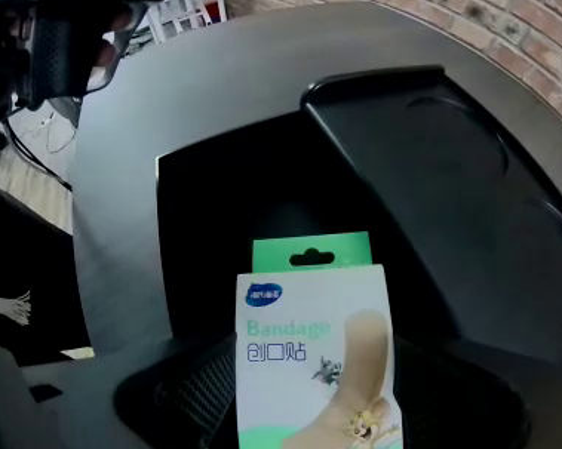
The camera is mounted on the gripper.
Determine whether the black container at (438, 202) is positioned at a distance of less than 4 centimetres from the camera. Yes or no? Write "none" for anything that's not in the picture.
Answer: No.
